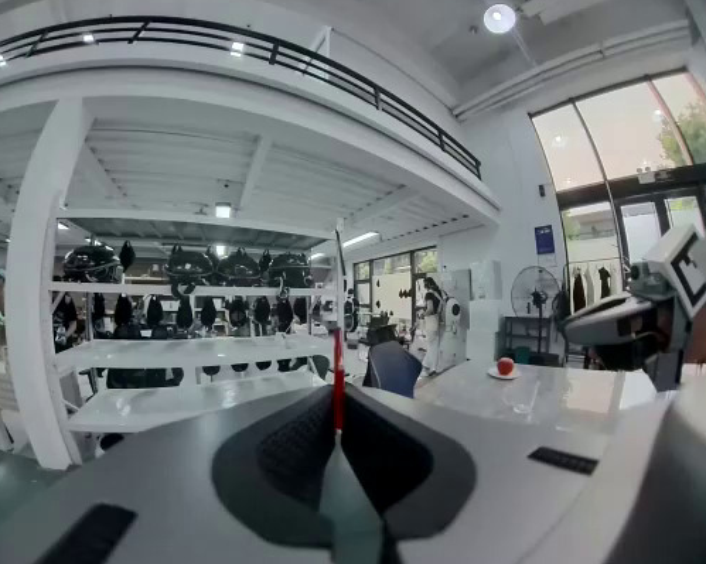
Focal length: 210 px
The surface at <443, 185> from the surface at <200, 342>, distance? A rough figure will do.
Answer: 3.0 m
Estimate how far from the lens the surface at <328, 365> is. A rough figure will do.
Answer: 2.1 m
Guess how far the surface at <391, 257> is from the lens. A rough figure will do.
Answer: 5.6 m
Camera-wise, the surface at <272, 267> or the surface at <443, 185>, which is closer?
Answer: the surface at <272, 267>
Can you see whether the surface at <529, 279> or the surface at <200, 342> is farther from the camera?
Answer: the surface at <529, 279>
Estimate the real-world distance between the surface at <529, 279> and the surface at <293, 150>. A rough figure will do.
Answer: 3.9 m
